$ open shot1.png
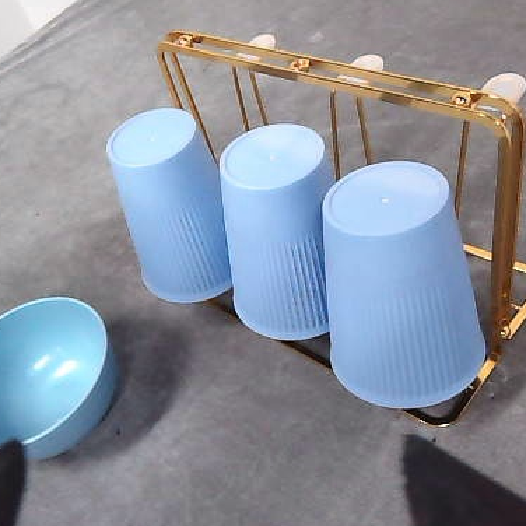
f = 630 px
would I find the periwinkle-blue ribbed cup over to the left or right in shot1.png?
Right.
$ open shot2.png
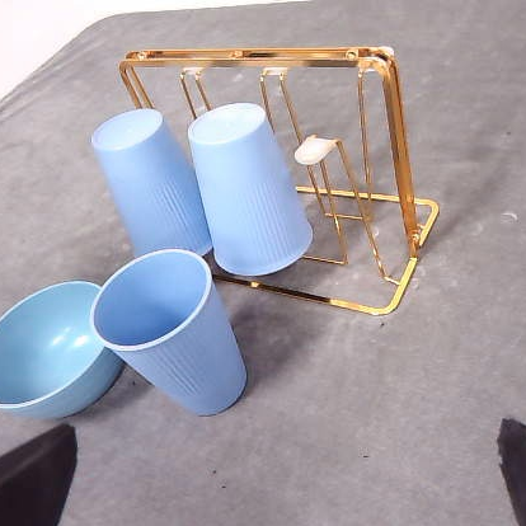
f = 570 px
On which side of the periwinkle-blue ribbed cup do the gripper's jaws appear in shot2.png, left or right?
Right.
